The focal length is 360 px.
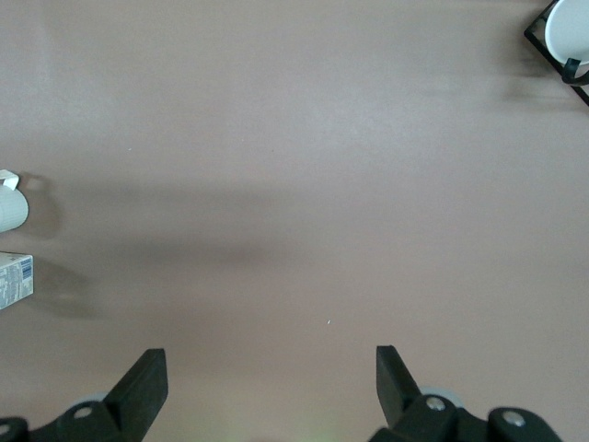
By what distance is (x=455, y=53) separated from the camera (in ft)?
1.757

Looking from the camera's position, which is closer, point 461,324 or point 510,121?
point 510,121

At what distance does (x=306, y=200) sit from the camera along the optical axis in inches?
23.10

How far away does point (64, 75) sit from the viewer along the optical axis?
0.553 metres

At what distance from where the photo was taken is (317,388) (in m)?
0.657

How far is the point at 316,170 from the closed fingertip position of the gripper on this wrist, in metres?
0.439

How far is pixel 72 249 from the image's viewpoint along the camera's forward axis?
612 mm

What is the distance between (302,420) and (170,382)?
258 mm

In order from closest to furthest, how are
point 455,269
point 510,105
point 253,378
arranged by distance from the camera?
1. point 510,105
2. point 455,269
3. point 253,378

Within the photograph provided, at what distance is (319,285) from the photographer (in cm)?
61.6

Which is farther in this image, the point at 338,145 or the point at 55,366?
the point at 55,366

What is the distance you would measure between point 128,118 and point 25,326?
429 mm

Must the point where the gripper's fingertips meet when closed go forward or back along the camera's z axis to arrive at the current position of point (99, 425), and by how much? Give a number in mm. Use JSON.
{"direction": "back", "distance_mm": 67}

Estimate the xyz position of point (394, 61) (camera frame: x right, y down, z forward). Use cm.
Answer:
(14.9, -24.6, 54.0)

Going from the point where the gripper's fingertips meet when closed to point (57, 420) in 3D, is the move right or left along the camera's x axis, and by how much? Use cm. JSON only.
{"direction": "left", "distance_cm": 5.8}

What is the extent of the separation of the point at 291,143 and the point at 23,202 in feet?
1.493

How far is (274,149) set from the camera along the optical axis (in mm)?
571

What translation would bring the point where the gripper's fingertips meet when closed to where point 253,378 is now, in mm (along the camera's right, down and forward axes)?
(-69, 228, 492)

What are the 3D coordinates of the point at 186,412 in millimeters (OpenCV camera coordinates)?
(-211, 363, 673)

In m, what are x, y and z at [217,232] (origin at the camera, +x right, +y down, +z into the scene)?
(-0.133, 0.017, 0.601)

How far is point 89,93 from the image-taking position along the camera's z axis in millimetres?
558

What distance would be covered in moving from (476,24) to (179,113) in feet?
1.545

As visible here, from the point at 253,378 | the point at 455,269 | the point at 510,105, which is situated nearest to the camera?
the point at 510,105

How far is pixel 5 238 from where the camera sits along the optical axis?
2.000 feet

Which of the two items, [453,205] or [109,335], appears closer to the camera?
[453,205]

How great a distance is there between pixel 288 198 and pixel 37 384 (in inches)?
23.38

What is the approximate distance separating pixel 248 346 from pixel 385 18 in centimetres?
58.3
